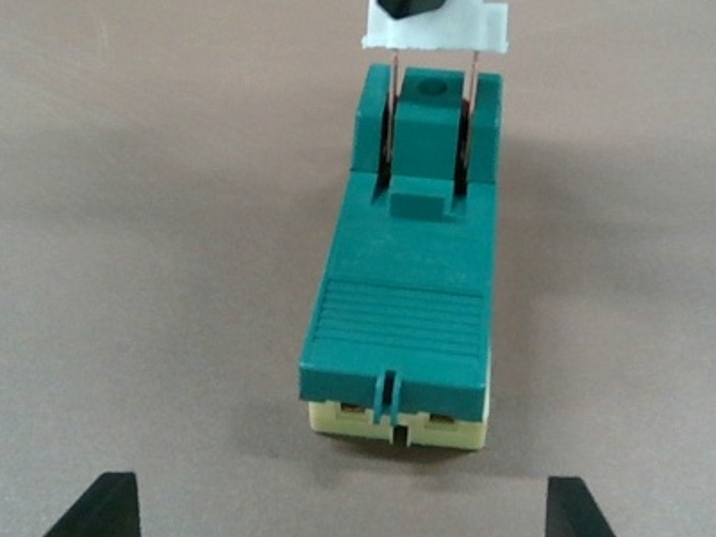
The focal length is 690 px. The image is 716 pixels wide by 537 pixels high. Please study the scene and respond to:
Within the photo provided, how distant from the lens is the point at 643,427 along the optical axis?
17.7 centimetres

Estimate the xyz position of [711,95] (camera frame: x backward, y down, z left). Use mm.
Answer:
(-276, -71, -145)

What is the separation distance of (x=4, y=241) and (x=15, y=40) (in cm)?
13.5

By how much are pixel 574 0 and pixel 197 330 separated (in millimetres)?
250

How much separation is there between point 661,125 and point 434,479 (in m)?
0.17

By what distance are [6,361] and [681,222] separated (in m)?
0.21

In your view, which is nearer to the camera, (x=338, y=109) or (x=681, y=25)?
(x=338, y=109)

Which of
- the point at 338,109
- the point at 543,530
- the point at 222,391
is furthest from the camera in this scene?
the point at 338,109

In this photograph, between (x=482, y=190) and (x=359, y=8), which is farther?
(x=359, y=8)

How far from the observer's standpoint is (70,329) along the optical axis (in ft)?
0.67

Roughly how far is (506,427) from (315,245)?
0.09 m

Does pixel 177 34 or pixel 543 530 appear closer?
pixel 543 530

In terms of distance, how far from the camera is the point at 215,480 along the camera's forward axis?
0.560ft

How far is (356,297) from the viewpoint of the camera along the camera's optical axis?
0.556 feet

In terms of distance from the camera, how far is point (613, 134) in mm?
260

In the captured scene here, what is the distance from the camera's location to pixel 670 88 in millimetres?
280

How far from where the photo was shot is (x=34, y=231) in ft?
0.76

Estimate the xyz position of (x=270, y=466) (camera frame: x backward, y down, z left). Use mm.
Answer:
(-173, 49, 21)

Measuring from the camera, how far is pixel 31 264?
0.22 metres

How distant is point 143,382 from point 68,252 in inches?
2.37

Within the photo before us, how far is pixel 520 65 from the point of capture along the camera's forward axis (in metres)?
0.29

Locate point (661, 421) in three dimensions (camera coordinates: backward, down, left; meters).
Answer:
(-0.177, 0.040, -0.079)

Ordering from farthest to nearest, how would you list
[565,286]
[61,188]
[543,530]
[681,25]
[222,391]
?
[681,25]
[61,188]
[565,286]
[222,391]
[543,530]
